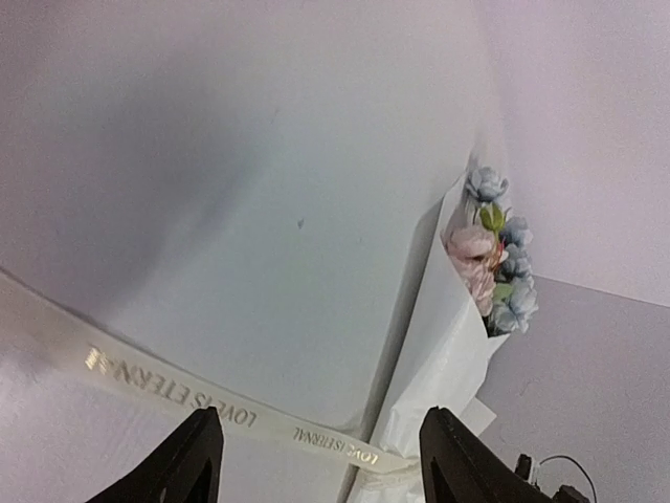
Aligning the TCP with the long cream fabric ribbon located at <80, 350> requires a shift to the left.
